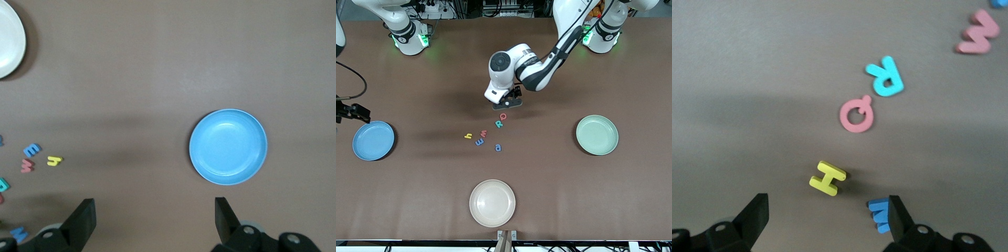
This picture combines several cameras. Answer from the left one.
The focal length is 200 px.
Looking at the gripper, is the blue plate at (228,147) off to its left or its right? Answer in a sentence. Relative to the end effector, the blue plate at (228,147) falls on the right.
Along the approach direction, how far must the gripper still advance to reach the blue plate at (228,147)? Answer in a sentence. In the gripper's forward direction, the gap from the tips to the blue plate at (228,147) measures 36.3 cm.
